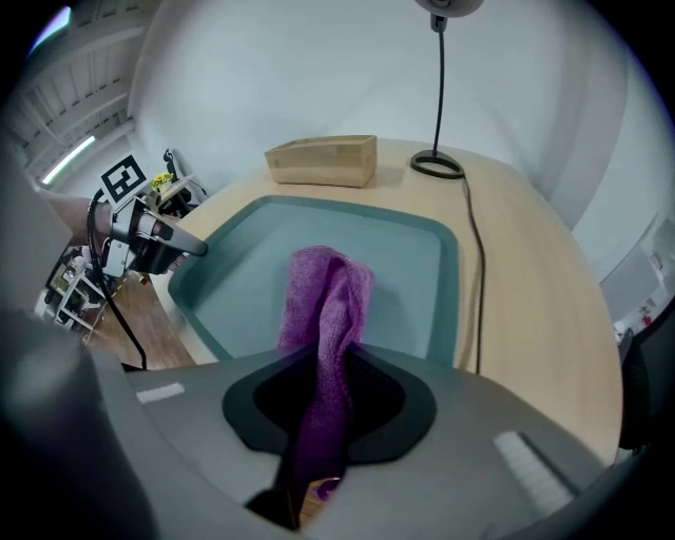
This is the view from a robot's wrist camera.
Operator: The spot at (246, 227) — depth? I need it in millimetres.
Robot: Roughly 243 millimetres
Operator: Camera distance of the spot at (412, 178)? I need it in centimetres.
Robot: Roughly 29.8 centimetres
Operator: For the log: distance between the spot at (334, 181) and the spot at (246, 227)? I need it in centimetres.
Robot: Roughly 18.5 centimetres
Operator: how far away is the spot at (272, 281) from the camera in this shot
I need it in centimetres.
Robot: Roughly 16.7 centimetres
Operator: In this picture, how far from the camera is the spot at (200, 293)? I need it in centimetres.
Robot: Roughly 16.6 centimetres
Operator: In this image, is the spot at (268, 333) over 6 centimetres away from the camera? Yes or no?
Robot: Yes
